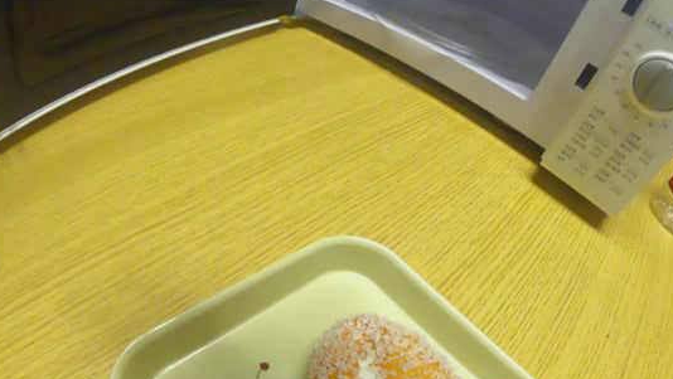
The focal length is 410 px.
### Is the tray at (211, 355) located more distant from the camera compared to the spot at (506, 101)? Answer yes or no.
No

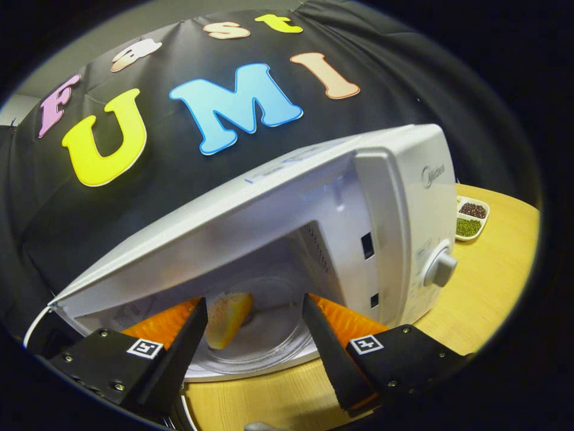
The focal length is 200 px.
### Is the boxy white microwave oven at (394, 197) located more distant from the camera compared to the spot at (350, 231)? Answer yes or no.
No

